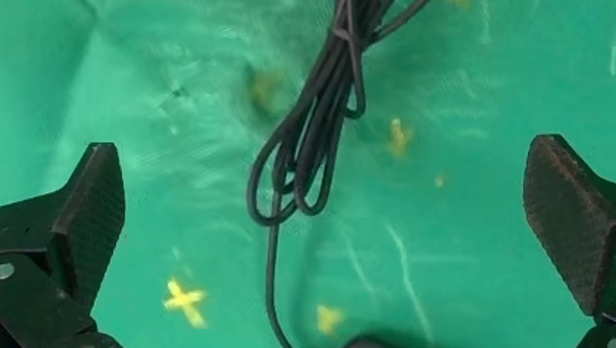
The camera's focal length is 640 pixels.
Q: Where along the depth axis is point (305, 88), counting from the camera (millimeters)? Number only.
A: 218
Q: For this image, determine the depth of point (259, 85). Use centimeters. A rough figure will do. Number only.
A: 22
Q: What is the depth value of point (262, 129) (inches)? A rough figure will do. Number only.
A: 9
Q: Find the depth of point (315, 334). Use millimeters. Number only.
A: 262
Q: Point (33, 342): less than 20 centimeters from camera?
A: Yep
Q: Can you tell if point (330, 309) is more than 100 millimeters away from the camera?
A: Yep
